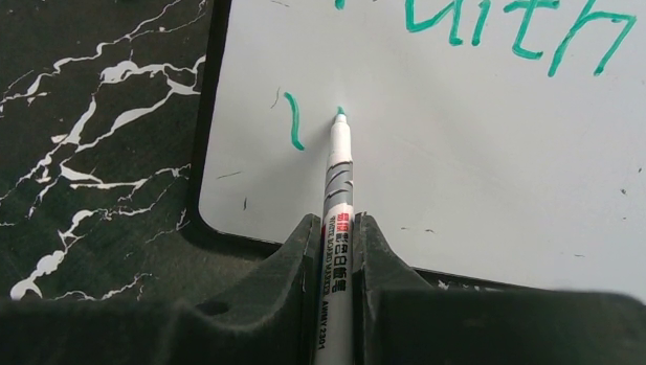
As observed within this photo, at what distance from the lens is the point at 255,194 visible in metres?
0.220

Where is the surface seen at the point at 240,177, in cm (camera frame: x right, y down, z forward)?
(-3.8, -0.3, 21.4)

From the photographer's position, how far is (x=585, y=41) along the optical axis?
0.172 m

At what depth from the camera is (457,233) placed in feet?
0.772

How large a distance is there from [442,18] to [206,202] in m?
0.135

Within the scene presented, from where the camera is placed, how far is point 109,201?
251mm

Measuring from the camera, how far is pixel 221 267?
25.4 cm

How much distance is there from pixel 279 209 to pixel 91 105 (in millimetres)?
127

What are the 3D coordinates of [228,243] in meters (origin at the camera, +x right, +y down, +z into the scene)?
(-0.052, 0.034, 0.259)

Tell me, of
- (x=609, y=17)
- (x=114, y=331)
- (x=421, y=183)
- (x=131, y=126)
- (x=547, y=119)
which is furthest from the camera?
(x=131, y=126)

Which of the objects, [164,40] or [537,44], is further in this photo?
[164,40]

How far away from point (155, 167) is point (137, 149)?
15 mm

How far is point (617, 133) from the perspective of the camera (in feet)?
0.647

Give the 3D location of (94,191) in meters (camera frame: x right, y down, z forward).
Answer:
(-0.120, 0.005, 0.251)

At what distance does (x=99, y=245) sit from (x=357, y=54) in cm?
16.7

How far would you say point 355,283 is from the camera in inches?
4.55

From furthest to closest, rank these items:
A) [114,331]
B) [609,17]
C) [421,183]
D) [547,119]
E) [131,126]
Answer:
1. [131,126]
2. [421,183]
3. [547,119]
4. [609,17]
5. [114,331]

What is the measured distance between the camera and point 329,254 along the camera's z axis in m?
0.130

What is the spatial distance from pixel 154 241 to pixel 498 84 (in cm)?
19.1

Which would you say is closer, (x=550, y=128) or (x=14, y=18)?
(x=550, y=128)

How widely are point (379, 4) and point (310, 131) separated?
0.061 meters

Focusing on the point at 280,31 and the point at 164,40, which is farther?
the point at 164,40

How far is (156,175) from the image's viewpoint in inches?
10.25
